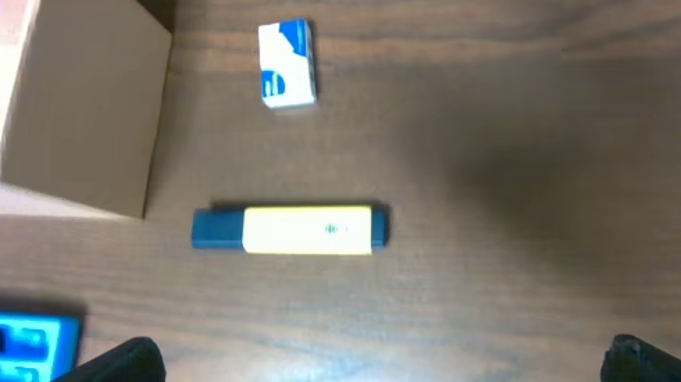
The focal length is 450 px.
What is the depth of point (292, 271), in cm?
26.9
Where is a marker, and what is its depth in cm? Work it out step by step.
Position in the image: (255, 229)
Opposite edges: (192, 230), (388, 230)
Apparent size = 388 - 192 = 196 px
True size ~ 11.6 cm
Depth = focal length * true size / apparent size = 450 * 11.6 / 196 = 26.6 cm
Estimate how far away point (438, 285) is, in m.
0.255
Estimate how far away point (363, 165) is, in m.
0.275
